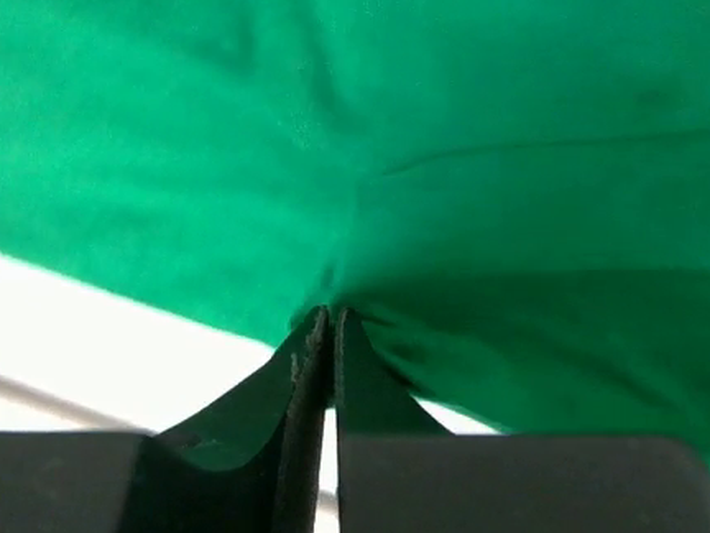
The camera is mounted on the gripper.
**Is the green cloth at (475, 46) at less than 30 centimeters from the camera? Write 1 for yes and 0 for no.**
1

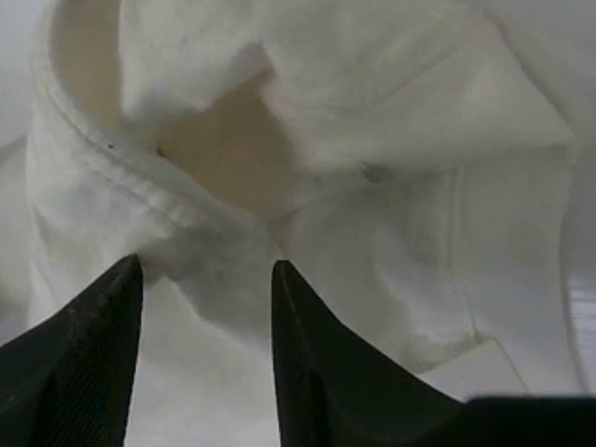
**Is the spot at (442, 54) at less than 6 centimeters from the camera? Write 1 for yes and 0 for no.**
0

